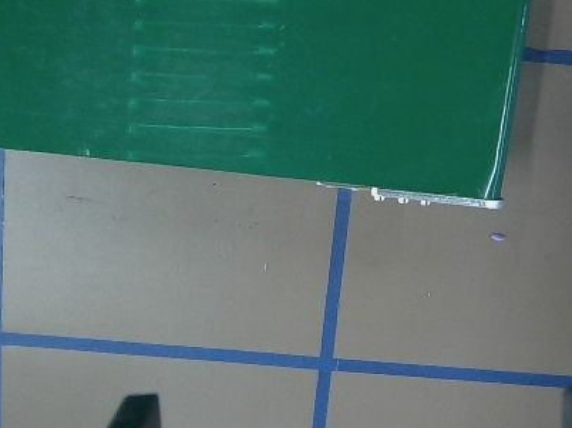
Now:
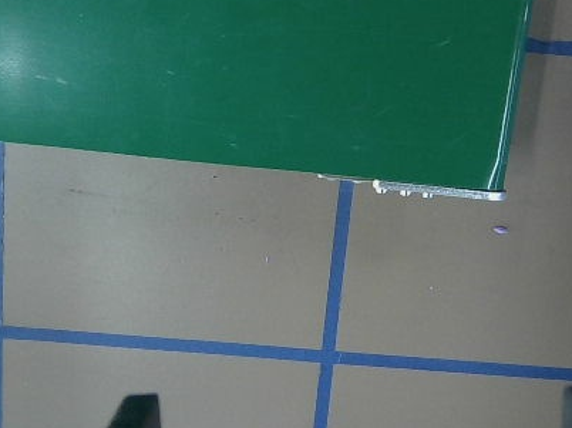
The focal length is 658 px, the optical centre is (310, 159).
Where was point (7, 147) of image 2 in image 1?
[8, 154]
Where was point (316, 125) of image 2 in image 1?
[315, 133]
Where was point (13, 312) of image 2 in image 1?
[12, 318]
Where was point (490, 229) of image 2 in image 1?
[487, 237]
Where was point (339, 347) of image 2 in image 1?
[337, 354]
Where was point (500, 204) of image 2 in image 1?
[497, 211]
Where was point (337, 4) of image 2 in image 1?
[336, 14]
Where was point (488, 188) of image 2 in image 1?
[486, 196]
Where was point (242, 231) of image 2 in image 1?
[241, 238]
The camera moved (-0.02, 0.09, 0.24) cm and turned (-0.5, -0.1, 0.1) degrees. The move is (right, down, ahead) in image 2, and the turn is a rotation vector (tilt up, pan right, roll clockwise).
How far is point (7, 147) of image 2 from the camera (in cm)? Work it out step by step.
Same point in image 1: (8, 154)
Lens distortion: small
With the camera's turn undone = (8, 154) rotated by (0.5, 0.1, -0.1) degrees = (9, 149)
Disparity in x = 9 - 7 = 2 px, too small to triangulate
Depth ≈ 45.6 cm
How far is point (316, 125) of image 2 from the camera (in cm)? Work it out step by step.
Same point in image 1: (315, 133)
Lens distortion: small
With the camera's turn undone = (315, 133) rotated by (0.5, 0.1, -0.1) degrees = (316, 127)
Disparity in y = 127 - 125 = 2 px, too small to triangulate
Depth ≈ 38.6 cm
